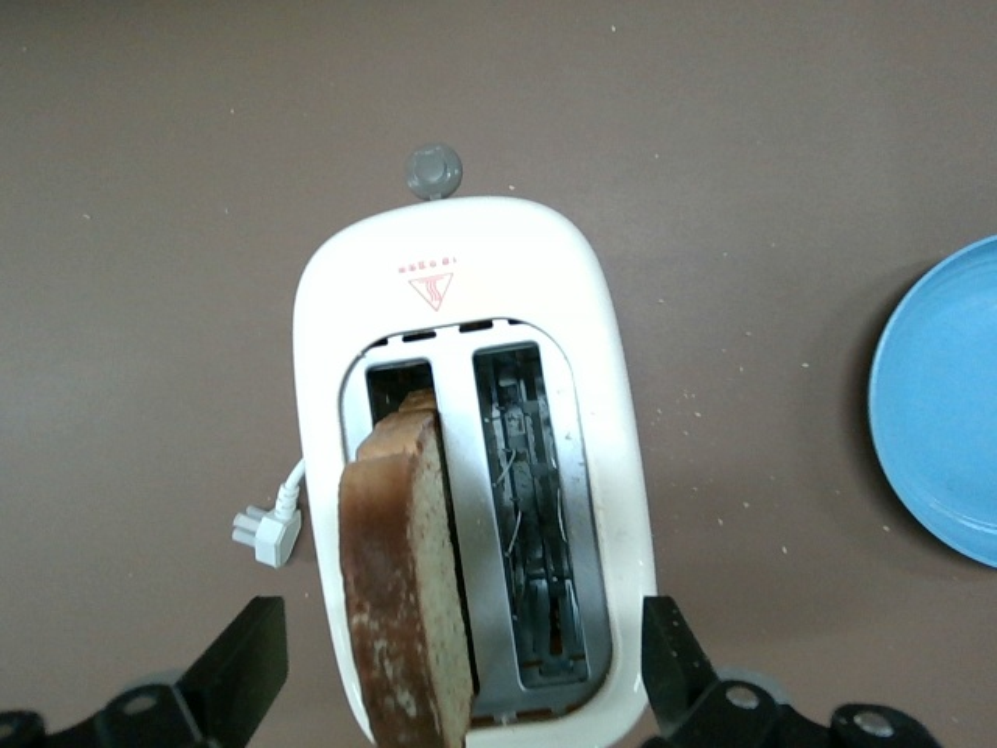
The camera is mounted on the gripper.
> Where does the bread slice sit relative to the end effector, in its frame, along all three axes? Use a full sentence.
Expressed in the hand's own frame, the displacement to the bread slice is 1.7 cm to the left, 1.9 cm up and 0.6 cm back.
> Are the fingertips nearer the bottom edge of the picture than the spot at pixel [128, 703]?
No.
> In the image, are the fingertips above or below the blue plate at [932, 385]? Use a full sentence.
In the image, the fingertips are below the blue plate at [932, 385].
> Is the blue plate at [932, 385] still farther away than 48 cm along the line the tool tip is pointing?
no
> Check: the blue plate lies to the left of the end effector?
no
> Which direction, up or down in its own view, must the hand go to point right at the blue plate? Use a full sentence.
The gripper, to aim squarely at the blue plate, must move in the image up.
